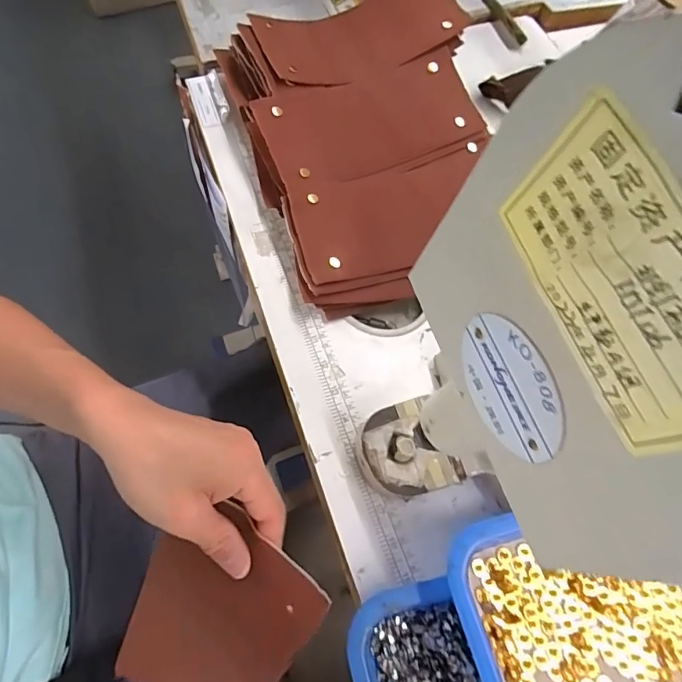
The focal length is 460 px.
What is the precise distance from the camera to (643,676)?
0.360 meters

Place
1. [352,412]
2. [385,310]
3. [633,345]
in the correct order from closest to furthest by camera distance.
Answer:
1. [633,345]
2. [352,412]
3. [385,310]

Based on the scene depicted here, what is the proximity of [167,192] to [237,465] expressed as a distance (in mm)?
1457

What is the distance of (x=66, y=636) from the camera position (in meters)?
0.429

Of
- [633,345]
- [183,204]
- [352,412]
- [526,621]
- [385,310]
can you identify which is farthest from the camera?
[183,204]

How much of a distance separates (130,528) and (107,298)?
1422 mm

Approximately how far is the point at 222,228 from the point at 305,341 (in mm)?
148

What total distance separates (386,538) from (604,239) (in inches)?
13.26

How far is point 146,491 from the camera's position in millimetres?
272

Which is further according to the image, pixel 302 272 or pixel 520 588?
pixel 302 272

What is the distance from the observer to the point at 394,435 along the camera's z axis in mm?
396

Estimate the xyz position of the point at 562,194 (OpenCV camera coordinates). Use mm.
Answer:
(57, -39, 124)

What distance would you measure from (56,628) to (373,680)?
0.935 feet

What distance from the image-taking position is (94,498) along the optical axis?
19.53 inches

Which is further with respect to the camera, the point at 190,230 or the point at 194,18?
the point at 190,230

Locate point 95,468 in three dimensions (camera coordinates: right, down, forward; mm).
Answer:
(-274, 139, 508)

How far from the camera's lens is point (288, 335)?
17.48 inches

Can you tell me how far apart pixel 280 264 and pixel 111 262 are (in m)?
1.425

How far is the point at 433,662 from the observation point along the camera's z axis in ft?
1.200

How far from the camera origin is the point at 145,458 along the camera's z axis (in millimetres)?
274

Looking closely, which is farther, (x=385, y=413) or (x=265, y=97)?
(x=265, y=97)

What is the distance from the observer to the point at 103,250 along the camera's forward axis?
5.339 ft

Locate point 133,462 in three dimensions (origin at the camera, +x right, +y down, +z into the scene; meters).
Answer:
(-0.124, 0.071, 0.273)
